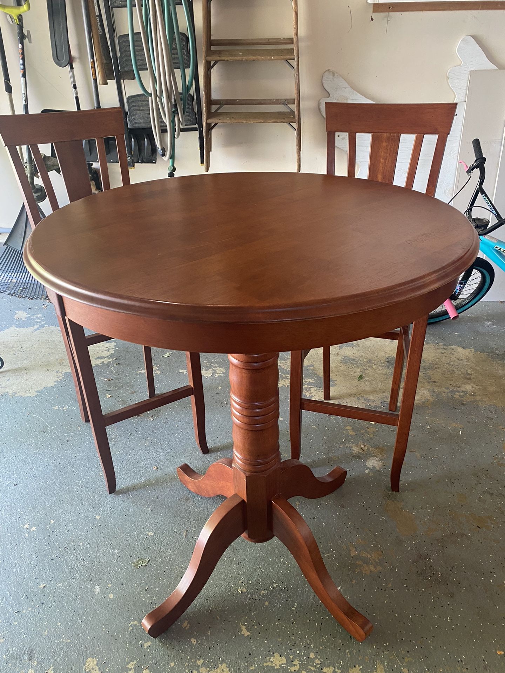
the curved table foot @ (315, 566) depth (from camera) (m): 1.5
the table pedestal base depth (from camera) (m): 1.6
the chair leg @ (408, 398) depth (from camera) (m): 1.8
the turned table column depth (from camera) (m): 1.6
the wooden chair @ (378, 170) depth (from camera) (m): 2.1
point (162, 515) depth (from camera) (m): 1.8
